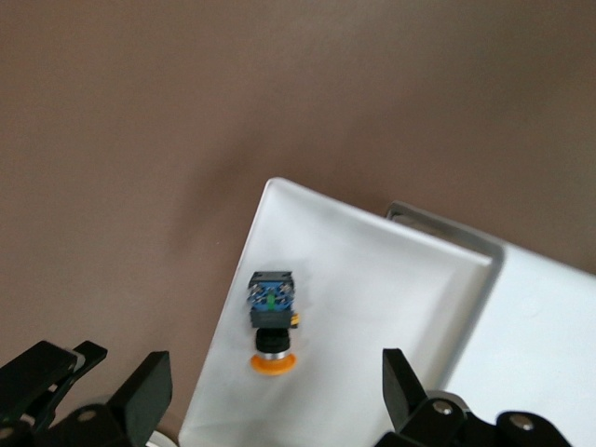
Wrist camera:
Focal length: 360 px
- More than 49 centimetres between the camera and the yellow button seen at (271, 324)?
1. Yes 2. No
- 2.
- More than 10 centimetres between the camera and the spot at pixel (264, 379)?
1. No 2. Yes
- 2.
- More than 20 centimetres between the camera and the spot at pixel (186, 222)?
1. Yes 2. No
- 1.
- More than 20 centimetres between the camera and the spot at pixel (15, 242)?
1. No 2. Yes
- 2.
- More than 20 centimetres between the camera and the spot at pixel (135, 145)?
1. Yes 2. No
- 1.
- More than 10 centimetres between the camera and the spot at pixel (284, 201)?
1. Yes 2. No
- 1.
